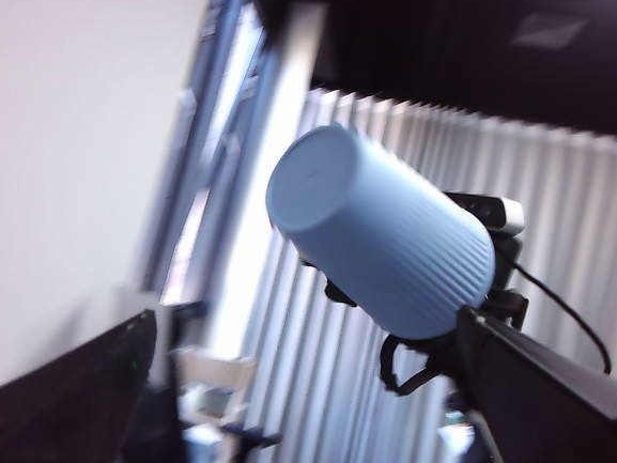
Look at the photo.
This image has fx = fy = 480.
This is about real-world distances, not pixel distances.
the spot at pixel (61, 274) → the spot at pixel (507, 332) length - 49.1 in.
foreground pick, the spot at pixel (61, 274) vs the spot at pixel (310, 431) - The spot at pixel (61, 274).
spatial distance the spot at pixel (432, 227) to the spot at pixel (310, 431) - 126.7 in.
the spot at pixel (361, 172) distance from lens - 9.8 in.
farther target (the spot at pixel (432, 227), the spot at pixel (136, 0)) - The spot at pixel (136, 0).
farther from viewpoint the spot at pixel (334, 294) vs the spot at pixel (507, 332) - The spot at pixel (334, 294).
